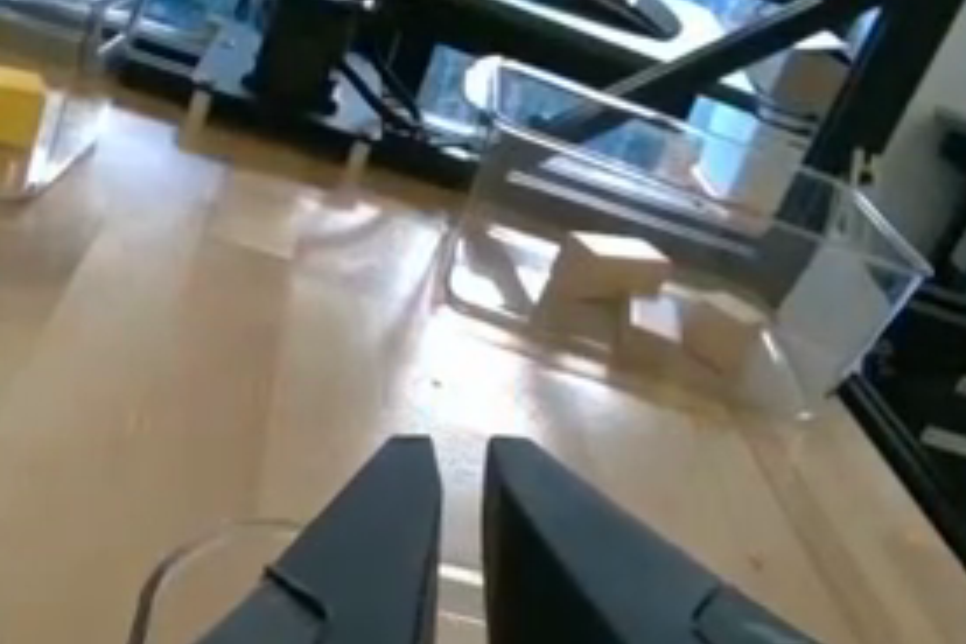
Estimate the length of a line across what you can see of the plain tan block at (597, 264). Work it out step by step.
Real size ≈ 6.0 cm
Opposite edges: (555, 268), (667, 259)
Apparent size = √((667 - 555)² + (268 - 259)²) = 112 px
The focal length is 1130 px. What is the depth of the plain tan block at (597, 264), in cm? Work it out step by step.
Depth = focal length · real size / apparent size = 1130 · 6.0 / 112 = 60.5 cm
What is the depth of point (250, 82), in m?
0.744
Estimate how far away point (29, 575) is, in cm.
33.3
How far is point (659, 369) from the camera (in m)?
0.625
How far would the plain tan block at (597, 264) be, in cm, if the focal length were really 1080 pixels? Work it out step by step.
Depth = focal length · real size / apparent size = 1080 · 6.0 / 112 = 57.9 cm
